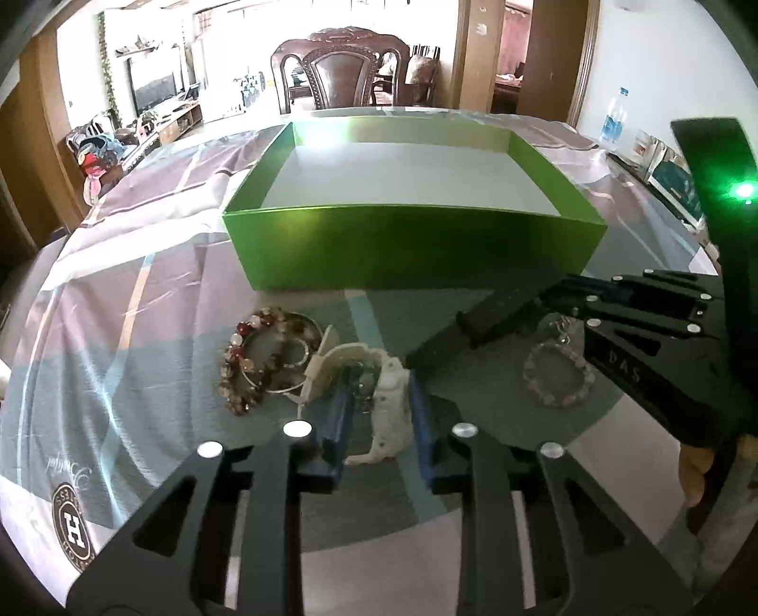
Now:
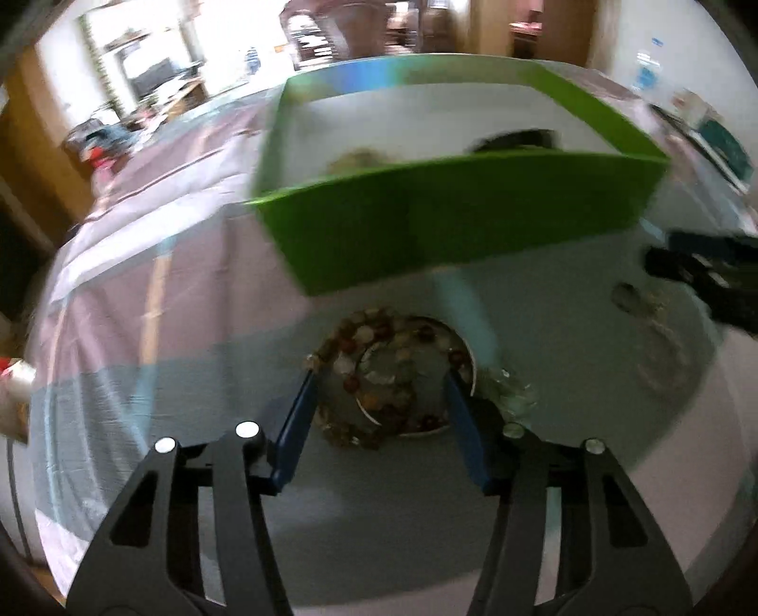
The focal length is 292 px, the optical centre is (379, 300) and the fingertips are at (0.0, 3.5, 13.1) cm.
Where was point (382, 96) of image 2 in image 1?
[354, 148]
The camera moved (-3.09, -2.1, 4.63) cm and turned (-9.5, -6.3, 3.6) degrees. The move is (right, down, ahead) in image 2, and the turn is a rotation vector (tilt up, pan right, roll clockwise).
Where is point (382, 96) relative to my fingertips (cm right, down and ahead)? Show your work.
Same point in image 1: (354, 148)
Lens distortion: too large to triangulate
Depth by eye ≈ 24.1 cm
Right of the camera ≈ 0.3 cm
Down from the camera ≈ -20.5 cm
From the fingertips = (right, down, depth) - fingertips = (0.3, -20.5, 24.1) - (0.0, 3.5, 13.1) = (0.3, -24.0, 11.0) cm
Between the fingers? no
